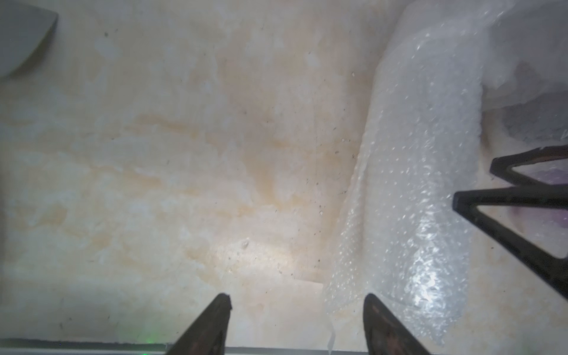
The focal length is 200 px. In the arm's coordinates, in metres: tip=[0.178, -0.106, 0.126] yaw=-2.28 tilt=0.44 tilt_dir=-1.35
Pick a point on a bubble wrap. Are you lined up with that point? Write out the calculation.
Bubble wrap: at (412, 190)
Where the gripper would land: (256, 219)
Error right in the picture ≈ 0.118 m
Error up in the picture ≈ 0.035 m
Picture right, in the arm's axes = (cos(yaw), sin(yaw)) = (cos(-2.28), sin(-2.28)) = (-0.651, -0.759)
Picture up, in the arm's axes = (-sin(yaw), cos(yaw)) = (0.759, -0.651)
Move = error right * picture right + error up * picture up = 0.118 * (-0.651, -0.759) + 0.035 * (0.759, -0.651) = (-0.050, -0.112) m
New position = tip + move = (0.178, -0.106) + (-0.050, -0.112) = (0.128, -0.218) m
Distance to move = sqrt((-0.050)^2 + (-0.112)^2) = 0.123 m
Lined up (within 0.02 m)? 0.123 >= 0.02, so no
